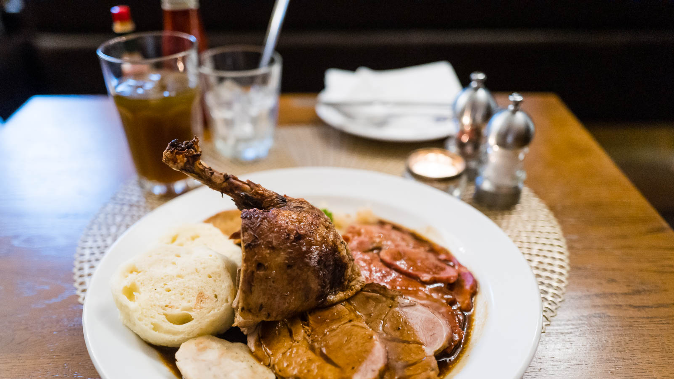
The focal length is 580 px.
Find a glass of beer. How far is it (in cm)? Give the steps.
Pixel: (154, 100)
Edges: (145, 32), (169, 194)
Apparent size = sqrt((169 - 145)^2 + (194 - 32)^2) = 164 px
Physical size ≈ 14.1 cm
Distance from the camera = focal length * physical size / apparent size = 580 * 14.1 / 164 = 49.9 cm
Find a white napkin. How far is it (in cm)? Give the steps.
Pixel: (386, 98)
Edges: (321, 102), (452, 100)
Apparent size = sqrt((452 - 321)^2 + (102 - 100)^2) = 131 px
Physical size ≈ 14.0 cm
Distance from the camera = focal length * physical size / apparent size = 580 * 14.0 / 131 = 62.0 cm
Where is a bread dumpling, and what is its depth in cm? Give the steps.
Pixel: (176, 293)
Edges: (114, 299), (235, 287)
Apparent size = sqrt((235 - 114)^2 + (299 - 287)^2) = 122 px
Physical size ≈ 7.7 cm
Distance from the camera = focal length * physical size / apparent size = 580 * 7.7 / 122 = 36.6 cm
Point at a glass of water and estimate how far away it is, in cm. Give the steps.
Pixel: (241, 100)
Edges: (234, 45), (247, 160)
Apparent size = sqrt((247 - 234)^2 + (160 - 45)^2) = 116 px
Physical size ≈ 11.3 cm
Distance from the camera = focal length * physical size / apparent size = 580 * 11.3 / 116 = 56.5 cm
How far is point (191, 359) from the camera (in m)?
0.339
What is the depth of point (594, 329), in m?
0.389
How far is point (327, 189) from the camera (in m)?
0.492
